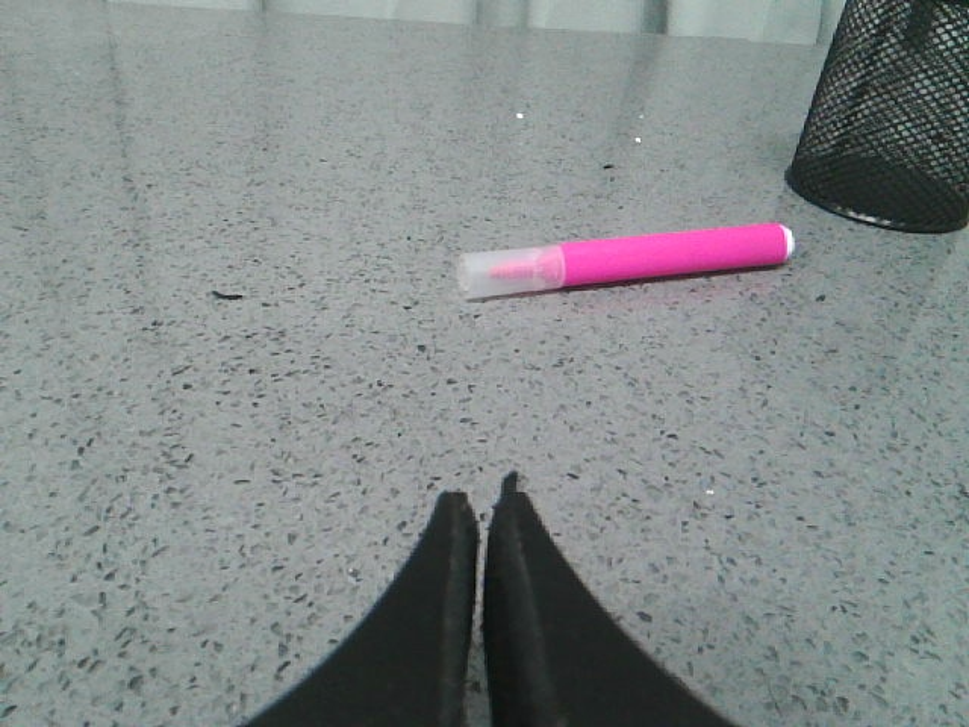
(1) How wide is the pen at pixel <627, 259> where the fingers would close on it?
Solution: 1.6 cm, roughly.
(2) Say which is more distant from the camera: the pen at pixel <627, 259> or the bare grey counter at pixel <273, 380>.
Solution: Looks like the pen.
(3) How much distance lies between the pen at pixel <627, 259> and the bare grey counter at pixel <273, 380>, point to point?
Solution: That's roughly 12.7 cm.
